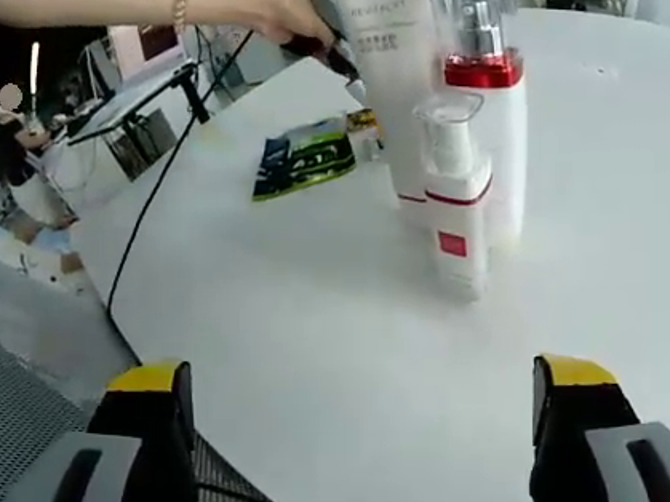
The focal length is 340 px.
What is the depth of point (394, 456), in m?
0.14
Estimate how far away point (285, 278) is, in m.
0.25
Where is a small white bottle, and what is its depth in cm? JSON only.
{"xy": [456, 173], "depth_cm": 14.0}
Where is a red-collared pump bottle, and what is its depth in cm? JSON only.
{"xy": [482, 63], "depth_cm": 14.0}
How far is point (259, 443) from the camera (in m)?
0.16
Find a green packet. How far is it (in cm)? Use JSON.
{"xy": [311, 154], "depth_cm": 38.7}
